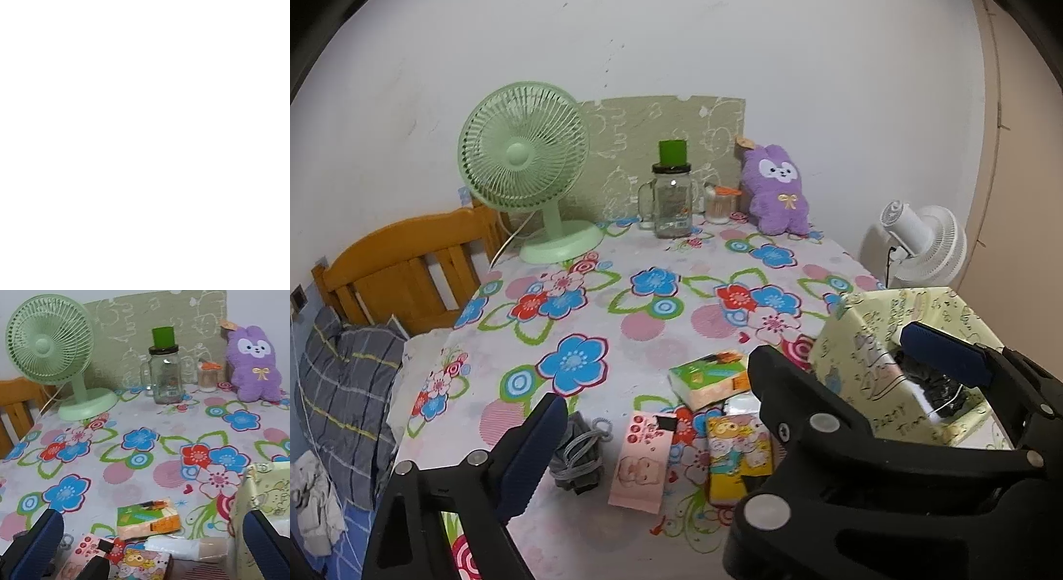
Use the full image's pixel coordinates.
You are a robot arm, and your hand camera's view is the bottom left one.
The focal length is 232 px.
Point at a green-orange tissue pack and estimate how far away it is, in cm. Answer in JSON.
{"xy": [149, 519], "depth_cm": 24.7}
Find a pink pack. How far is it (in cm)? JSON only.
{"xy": [76, 564], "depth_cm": 23.5}
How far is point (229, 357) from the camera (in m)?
0.543
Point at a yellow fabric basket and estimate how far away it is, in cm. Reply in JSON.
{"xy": [278, 502], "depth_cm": 22.2}
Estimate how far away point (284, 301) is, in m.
0.483
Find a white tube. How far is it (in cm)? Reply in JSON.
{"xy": [187, 547], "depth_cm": 23.3}
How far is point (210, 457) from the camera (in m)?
0.379
